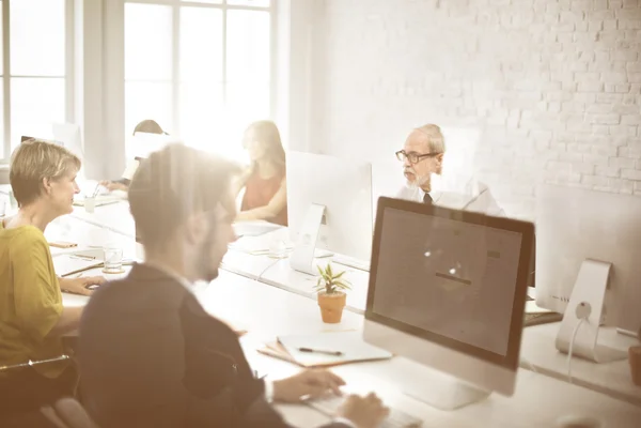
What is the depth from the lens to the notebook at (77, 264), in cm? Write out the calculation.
Edge pixels: (54, 270), (102, 260)
True span parallel to the image plane ≈ 18.0 cm
Apparent span = sqrt((102 - 54)^2 + (270 - 260)^2) = 49 px
Focal length ≈ 820 px
Distance = focal length * true span / apparent span = 820 * 18.0 / 49 = 301.2 cm
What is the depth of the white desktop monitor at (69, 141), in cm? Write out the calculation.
Edge pixels: (53, 122), (81, 159)
True span parallel to the image plane ≈ 26.0 cm
Apparent span = sqrt((81 - 53)^2 + (159 - 122)^2) = 46 px
Distance = focal length * true span / apparent span = 820 * 26.0 / 46 = 463.5 cm
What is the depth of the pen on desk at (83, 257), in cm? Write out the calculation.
Edge pixels: (71, 255), (96, 259)
True span parallel to the image plane ≈ 9.9 cm
Apparent span = sqrt((96 - 71)^2 + (259 - 255)^2) = 25 px
Distance = focal length * true span / apparent span = 820 * 9.9 / 25 = 324.7 cm
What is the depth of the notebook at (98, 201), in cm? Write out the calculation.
Edge pixels: (73, 202), (124, 199)
True span parallel to the image plane ≈ 28.6 cm
Apparent span = sqrt((124 - 73)^2 + (202 - 199)^2) = 51 px
Distance = focal length * true span / apparent span = 820 * 28.6 / 51 = 459.8 cm
